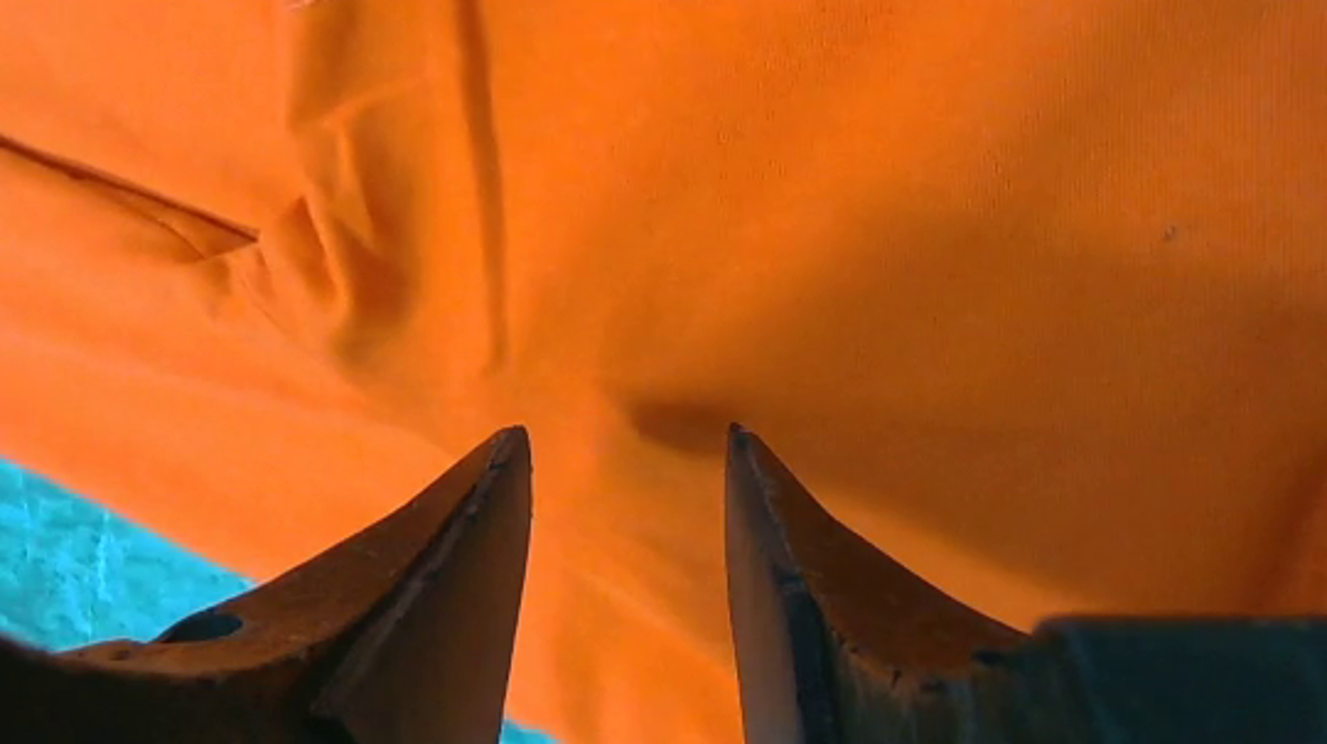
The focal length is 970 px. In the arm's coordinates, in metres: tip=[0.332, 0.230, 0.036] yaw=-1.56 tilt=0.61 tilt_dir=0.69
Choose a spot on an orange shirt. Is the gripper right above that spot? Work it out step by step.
Orange shirt: at (925, 114)
Going straight down, the gripper lands at: (676, 395)
Offset right in the image: about 0.037 m
Offset up in the image: about 0.051 m
Image right, in the arm's axes = (cos(yaw), sin(yaw)) = (cos(-1.56), sin(-1.56)) = (0.011, -1.000)
Image up, in the arm's axes = (-sin(yaw), cos(yaw)) = (1.000, 0.011)
Move = offset right * image right + offset up * image up = 0.037 * (0.011, -1.000) + 0.051 * (1.000, 0.011) = (0.051, -0.036) m
Goal = tip + move = (0.332, 0.230) + (0.051, -0.036) = (0.383, 0.194) m
Length of the move = sqrt(0.051^2 + (-0.036)^2) = 0.062 m
Lined up (within 0.02 m)? 0.062 >= 0.02, so no
